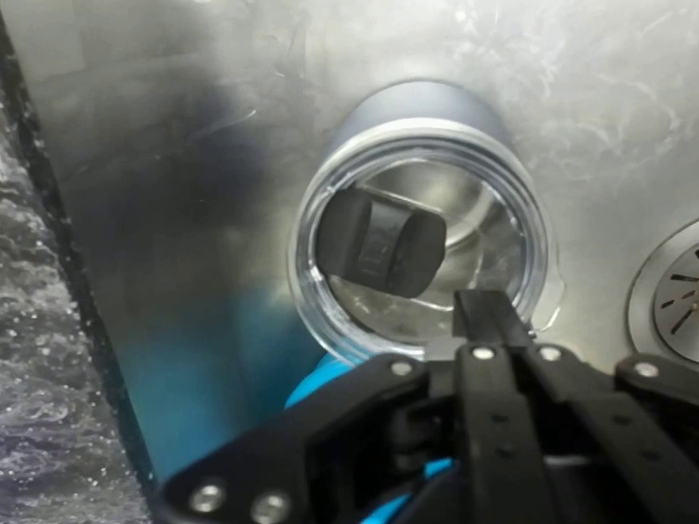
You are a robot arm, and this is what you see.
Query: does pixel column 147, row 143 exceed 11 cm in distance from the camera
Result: yes
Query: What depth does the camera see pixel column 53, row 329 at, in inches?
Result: 7.3 in
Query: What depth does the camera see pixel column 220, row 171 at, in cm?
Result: 30.9 cm
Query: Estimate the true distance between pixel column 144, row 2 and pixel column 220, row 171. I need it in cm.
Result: 8.8 cm
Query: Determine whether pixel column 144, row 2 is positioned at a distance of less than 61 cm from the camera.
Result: yes
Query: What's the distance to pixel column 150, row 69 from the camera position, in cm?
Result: 24.5 cm
